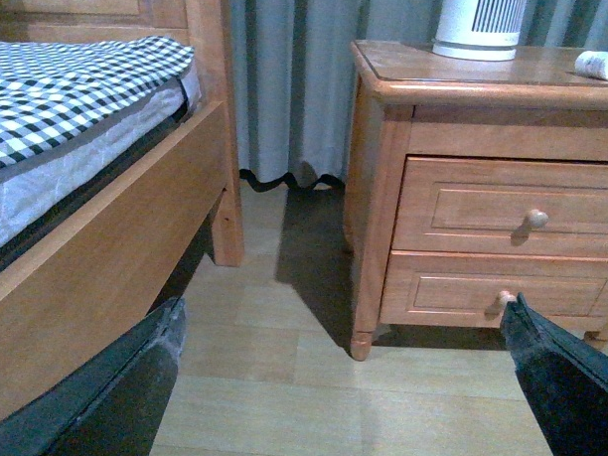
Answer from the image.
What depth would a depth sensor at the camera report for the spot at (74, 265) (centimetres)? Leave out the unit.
30.6
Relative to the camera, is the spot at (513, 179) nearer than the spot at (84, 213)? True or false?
False
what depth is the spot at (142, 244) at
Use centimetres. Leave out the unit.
42.5
